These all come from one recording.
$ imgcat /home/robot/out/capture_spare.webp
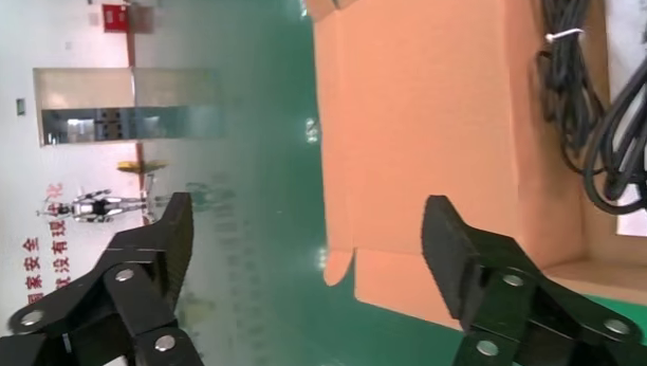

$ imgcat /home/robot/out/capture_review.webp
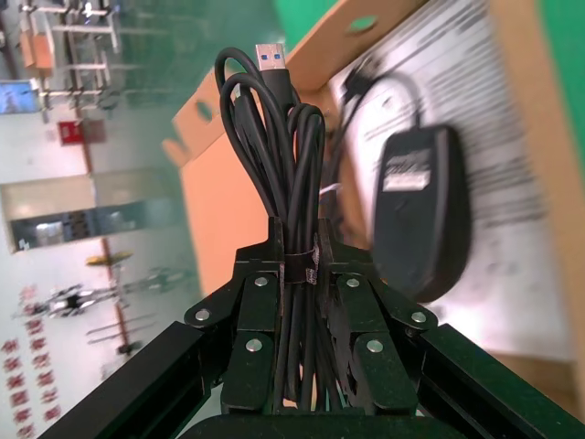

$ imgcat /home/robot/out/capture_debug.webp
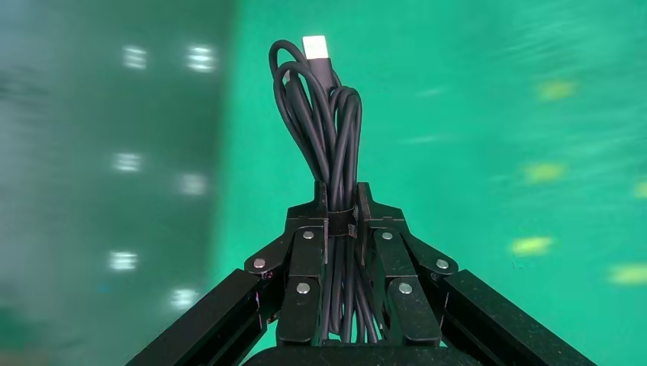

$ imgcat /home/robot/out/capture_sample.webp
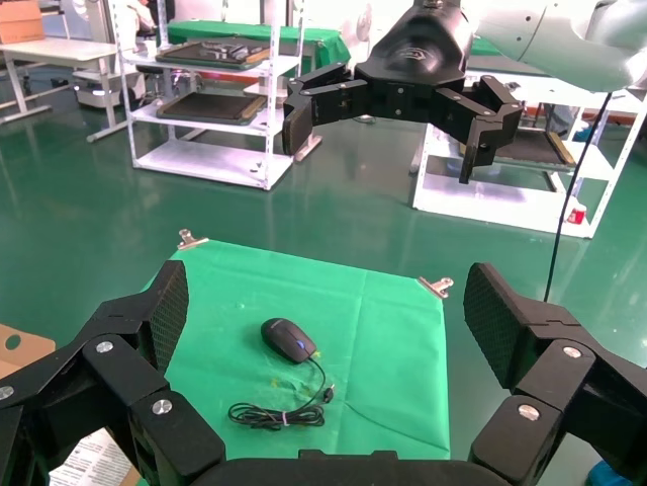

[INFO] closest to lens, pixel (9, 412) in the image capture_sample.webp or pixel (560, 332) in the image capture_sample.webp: pixel (9, 412) in the image capture_sample.webp
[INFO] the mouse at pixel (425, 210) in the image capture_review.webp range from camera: 23.2 centimeters
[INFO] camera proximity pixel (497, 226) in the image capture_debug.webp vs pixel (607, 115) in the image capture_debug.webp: pixel (607, 115) in the image capture_debug.webp
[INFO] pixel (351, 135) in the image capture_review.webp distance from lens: 29.0 centimeters
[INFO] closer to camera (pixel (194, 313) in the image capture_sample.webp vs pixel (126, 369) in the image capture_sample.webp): pixel (126, 369) in the image capture_sample.webp
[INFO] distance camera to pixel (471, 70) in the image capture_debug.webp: 25.9 centimeters
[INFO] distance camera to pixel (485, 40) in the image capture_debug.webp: 25.2 centimeters
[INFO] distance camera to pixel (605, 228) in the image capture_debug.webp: 22.2 centimeters
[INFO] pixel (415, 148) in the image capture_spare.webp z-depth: 37.0 centimeters
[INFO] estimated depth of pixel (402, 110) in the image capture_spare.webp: 38.2 centimeters
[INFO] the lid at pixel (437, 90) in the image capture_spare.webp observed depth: 34.6 centimeters
